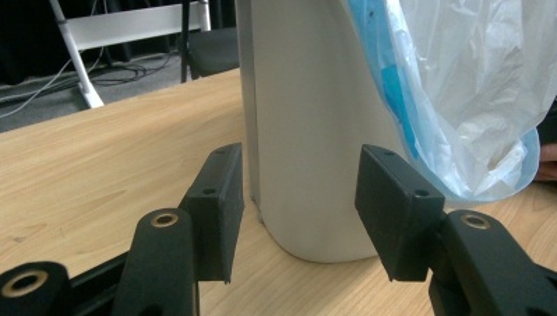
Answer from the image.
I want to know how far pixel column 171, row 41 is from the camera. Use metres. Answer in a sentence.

The distance between the lens and pixel column 171, row 41 is 1.985 metres.

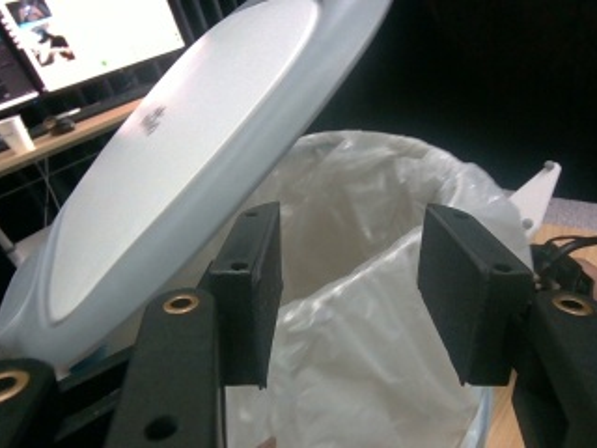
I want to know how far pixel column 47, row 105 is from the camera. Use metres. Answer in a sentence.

The distance between the lens and pixel column 47, row 105 is 1.589 metres.

